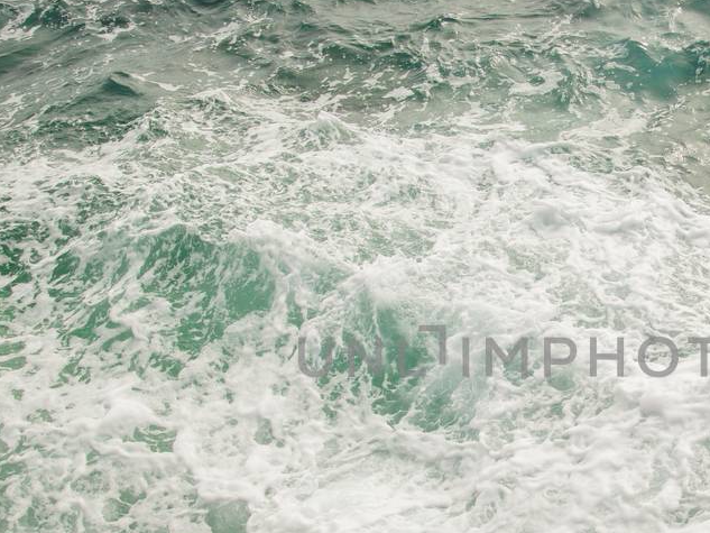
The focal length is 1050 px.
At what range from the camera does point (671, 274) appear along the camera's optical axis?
10.5 m

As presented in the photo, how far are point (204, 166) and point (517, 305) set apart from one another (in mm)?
4402

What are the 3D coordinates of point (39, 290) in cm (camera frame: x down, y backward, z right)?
(27, -1154, -313)

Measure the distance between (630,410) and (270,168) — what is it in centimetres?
544

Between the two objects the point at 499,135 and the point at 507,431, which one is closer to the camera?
the point at 507,431

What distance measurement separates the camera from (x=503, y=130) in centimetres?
1297

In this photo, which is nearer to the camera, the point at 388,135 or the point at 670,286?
the point at 670,286

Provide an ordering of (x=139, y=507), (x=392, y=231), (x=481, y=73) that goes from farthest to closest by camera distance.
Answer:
(x=481, y=73), (x=392, y=231), (x=139, y=507)

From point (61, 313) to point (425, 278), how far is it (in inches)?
143

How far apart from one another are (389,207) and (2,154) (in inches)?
195

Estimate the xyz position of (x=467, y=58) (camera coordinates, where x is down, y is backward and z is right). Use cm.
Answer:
(-281, -1452, 156)

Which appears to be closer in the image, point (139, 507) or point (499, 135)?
point (139, 507)

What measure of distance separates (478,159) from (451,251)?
5.86 feet

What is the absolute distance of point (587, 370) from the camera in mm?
9563

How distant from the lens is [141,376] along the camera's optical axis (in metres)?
10.3

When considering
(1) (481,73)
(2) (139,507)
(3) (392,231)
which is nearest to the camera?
(2) (139,507)

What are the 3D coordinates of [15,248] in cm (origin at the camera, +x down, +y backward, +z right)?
(-15, -1210, -351)

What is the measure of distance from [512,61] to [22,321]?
706 cm

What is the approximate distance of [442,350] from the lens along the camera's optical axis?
1003 cm

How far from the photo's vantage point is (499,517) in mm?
8317

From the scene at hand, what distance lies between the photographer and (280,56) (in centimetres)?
1513

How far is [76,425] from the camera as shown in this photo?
9.71m

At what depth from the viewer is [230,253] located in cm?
1137
